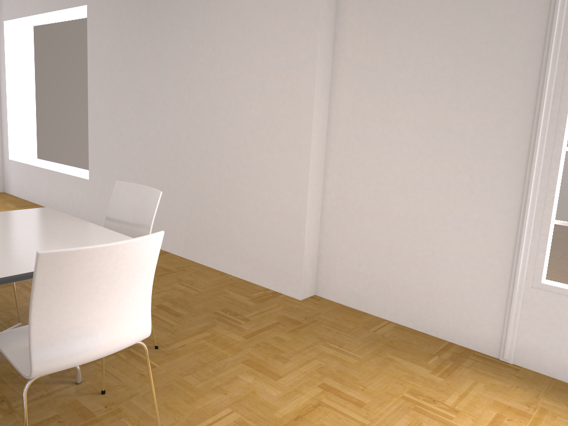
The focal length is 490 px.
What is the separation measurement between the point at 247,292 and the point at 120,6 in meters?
3.20

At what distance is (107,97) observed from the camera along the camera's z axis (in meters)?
5.29

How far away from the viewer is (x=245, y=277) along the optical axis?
4155 mm

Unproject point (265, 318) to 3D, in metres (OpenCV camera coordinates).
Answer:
(-0.13, 0.80, 3.41)

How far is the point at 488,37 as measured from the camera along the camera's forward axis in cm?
287

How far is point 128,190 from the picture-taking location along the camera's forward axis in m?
3.01

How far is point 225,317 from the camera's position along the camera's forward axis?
339cm

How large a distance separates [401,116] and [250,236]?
1.57 metres

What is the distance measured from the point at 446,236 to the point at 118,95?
3.68 m

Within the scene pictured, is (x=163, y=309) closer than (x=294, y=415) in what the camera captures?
No

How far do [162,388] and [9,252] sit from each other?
984 millimetres

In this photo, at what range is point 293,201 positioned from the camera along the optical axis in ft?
12.2

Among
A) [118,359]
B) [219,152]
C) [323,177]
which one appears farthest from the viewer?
[219,152]

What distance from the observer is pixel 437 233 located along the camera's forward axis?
319 cm

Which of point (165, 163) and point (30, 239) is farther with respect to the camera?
point (165, 163)

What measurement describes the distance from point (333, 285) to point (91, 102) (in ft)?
11.7

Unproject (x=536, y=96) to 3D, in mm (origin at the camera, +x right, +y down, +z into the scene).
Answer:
(1405, -590, 2740)

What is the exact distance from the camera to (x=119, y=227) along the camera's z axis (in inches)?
118

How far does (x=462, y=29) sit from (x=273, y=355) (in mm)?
2250

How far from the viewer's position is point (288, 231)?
12.4ft

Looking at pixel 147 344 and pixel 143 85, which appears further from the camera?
pixel 143 85

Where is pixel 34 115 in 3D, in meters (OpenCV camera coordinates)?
(-3.74, -1.31, 7.38)

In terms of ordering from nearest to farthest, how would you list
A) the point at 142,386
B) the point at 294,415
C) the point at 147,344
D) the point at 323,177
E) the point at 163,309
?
the point at 294,415 → the point at 142,386 → the point at 147,344 → the point at 163,309 → the point at 323,177
